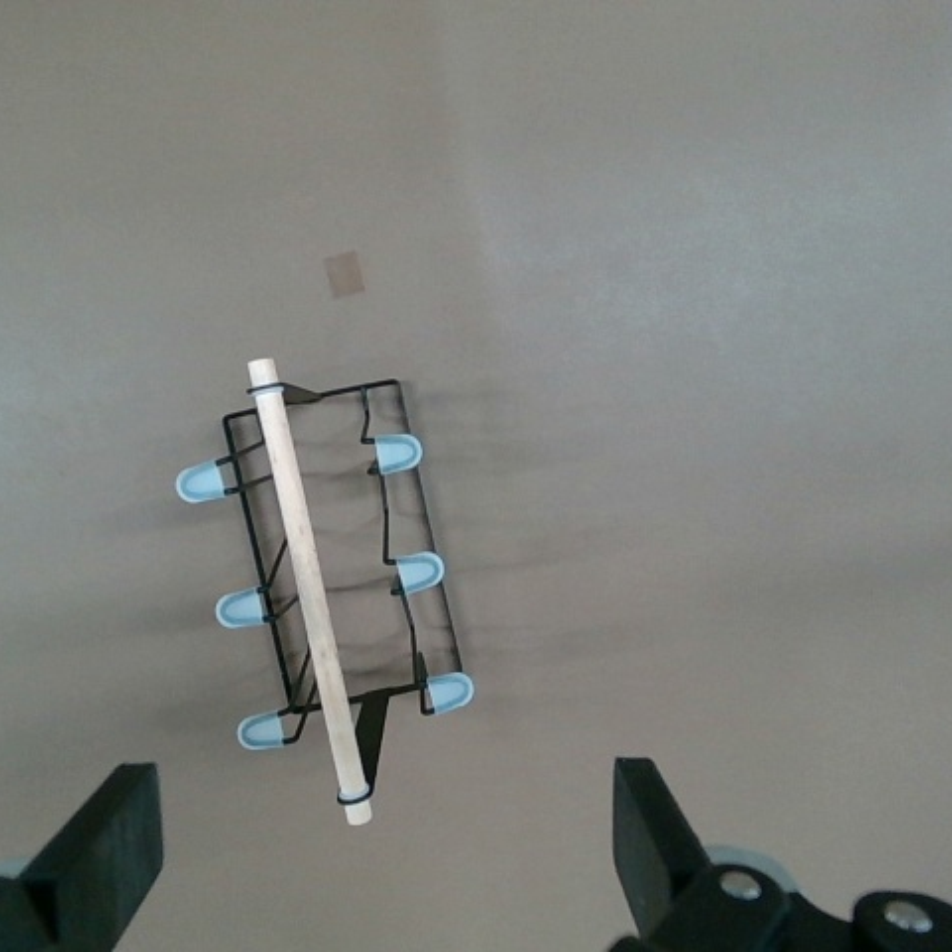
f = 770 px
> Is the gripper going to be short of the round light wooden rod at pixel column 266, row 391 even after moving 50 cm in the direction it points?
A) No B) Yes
A)
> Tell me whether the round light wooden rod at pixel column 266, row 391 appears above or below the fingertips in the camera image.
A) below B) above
B)
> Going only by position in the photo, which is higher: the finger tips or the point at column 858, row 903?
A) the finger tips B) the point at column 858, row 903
A)
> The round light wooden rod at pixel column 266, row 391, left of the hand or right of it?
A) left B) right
A)
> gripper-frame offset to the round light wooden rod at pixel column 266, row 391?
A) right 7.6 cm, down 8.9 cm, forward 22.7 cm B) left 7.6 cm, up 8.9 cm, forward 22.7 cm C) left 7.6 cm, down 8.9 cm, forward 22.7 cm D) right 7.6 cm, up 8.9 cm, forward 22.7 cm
B)
